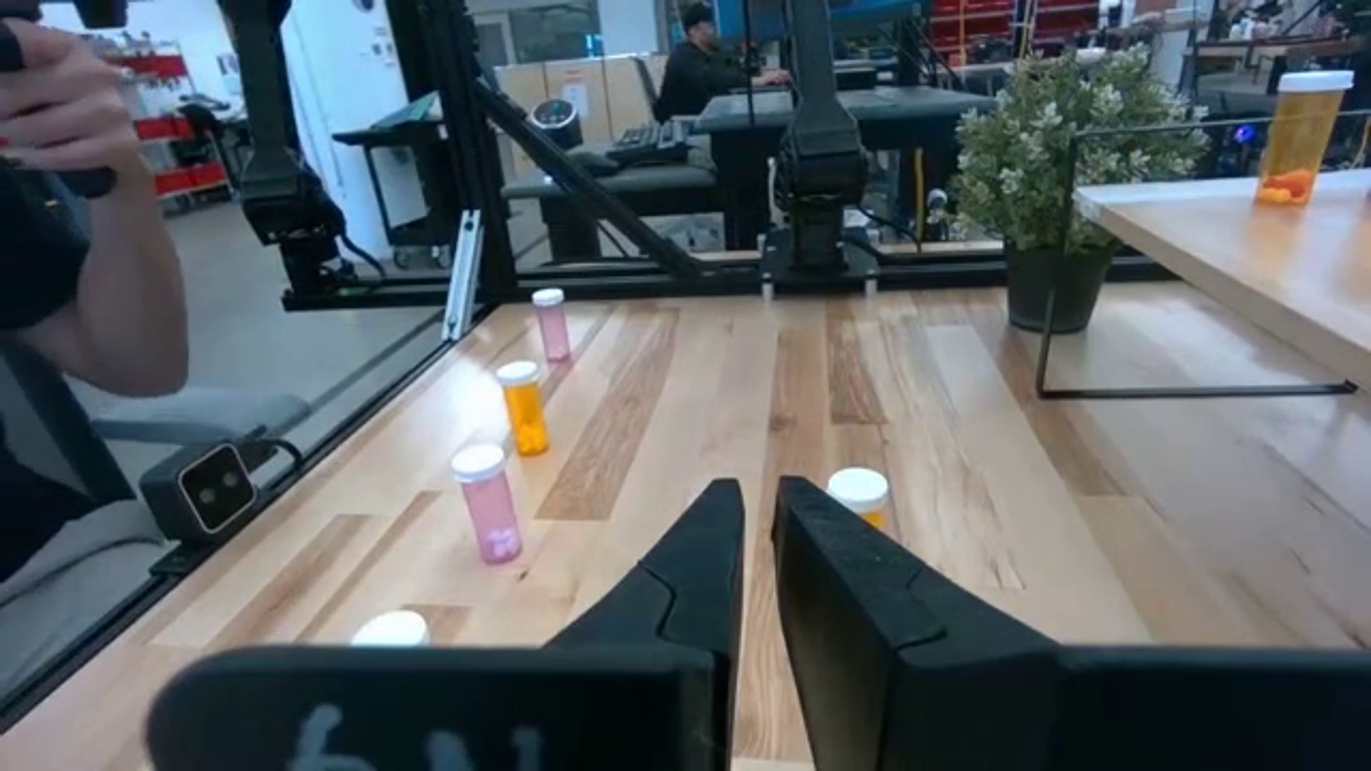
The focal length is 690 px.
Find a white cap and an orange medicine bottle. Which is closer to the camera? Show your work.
White cap: at (393, 622), depth ≈ 26.0 cm
Orange medicine bottle: at (517, 375), depth ≈ 46.5 cm
Compare the depths: 26.0 < 46.5
Answer: white cap
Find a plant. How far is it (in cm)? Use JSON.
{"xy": [1059, 103], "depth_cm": 51.1}
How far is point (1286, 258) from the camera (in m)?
0.285
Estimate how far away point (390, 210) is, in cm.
431.0
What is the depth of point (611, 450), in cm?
48.3
